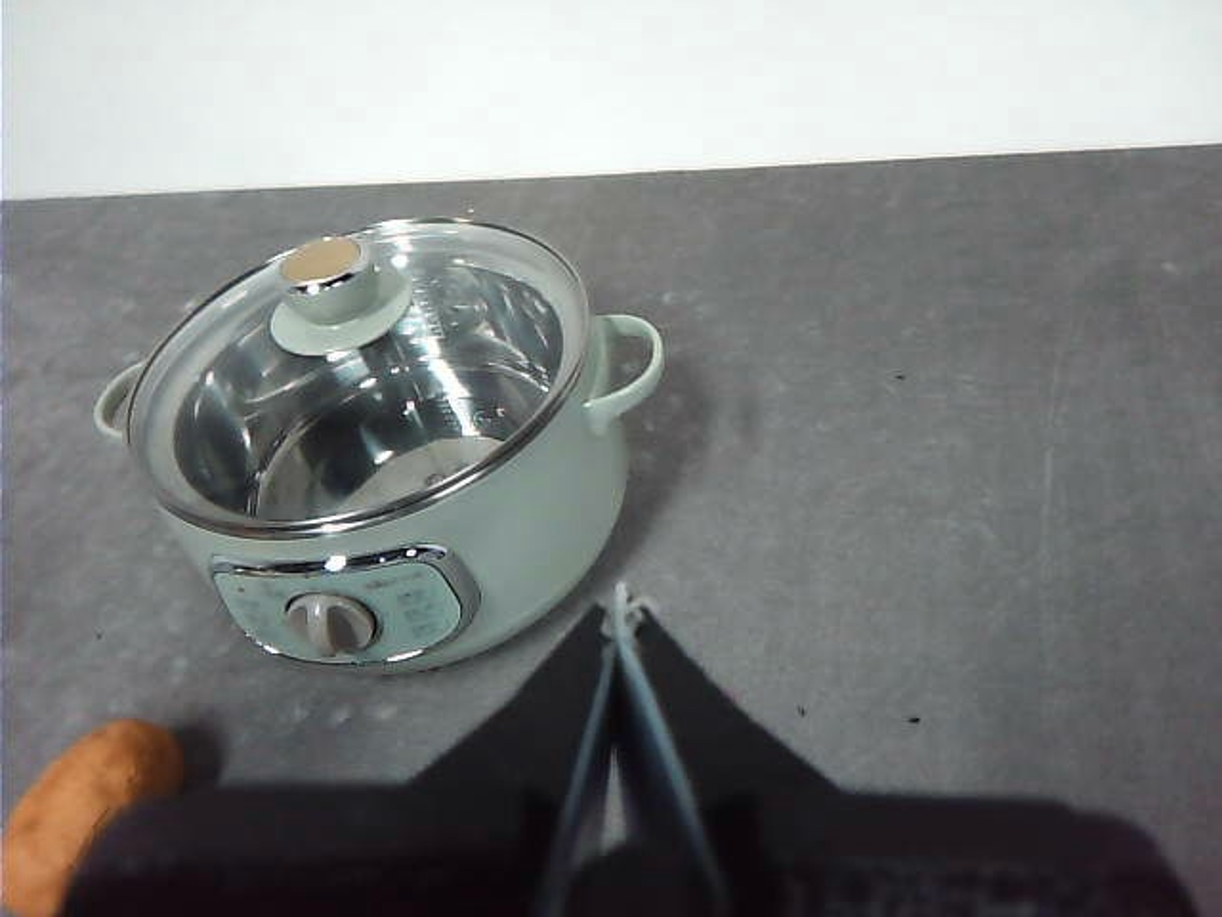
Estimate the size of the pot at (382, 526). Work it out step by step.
Real size ~ 21.9 cm
Edge pixels: (207, 576), (589, 306)
Size in pixels = sqrt((589 - 207)**2 + (576 - 306)**2) = 468 px
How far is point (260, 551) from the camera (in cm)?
37.0
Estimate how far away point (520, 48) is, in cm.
73.0
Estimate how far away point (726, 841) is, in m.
0.07
